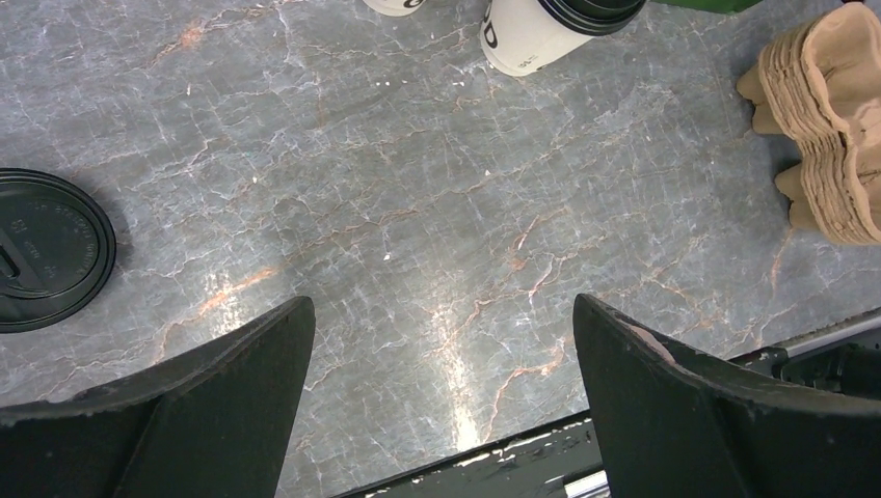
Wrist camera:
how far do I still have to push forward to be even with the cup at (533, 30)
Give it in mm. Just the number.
225
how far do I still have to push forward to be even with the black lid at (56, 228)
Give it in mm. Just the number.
100
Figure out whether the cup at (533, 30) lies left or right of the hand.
right
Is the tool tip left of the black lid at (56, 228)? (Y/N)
N.
